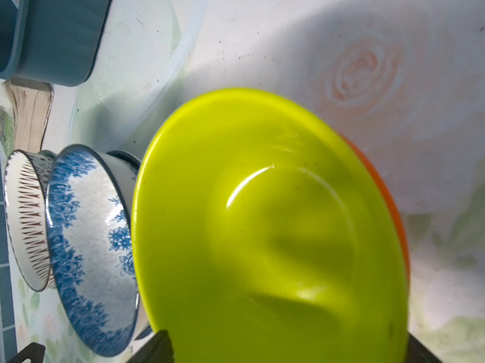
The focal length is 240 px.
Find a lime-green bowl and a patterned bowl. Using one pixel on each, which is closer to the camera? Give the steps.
Lime-green bowl: pixel (246, 238), depth ≈ 12.8 cm
Patterned bowl: pixel (32, 214), depth ≈ 24.8 cm
Compare the depths: 12.8 < 24.8
Answer: lime-green bowl
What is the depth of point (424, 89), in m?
0.12
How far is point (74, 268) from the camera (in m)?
0.18
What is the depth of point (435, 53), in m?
0.12
